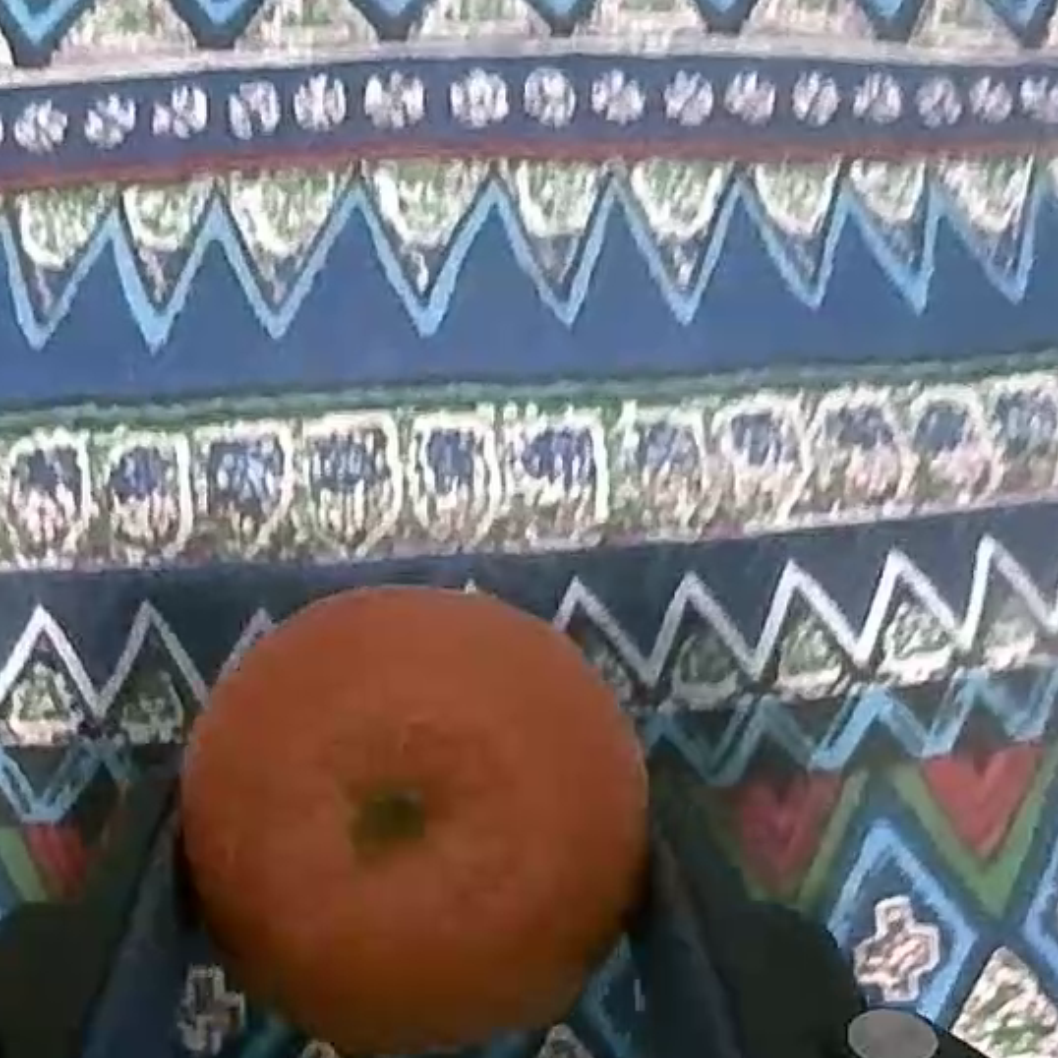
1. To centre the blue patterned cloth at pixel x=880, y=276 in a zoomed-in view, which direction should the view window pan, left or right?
right
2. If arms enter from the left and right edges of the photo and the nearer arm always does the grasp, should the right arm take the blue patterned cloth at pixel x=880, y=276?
yes
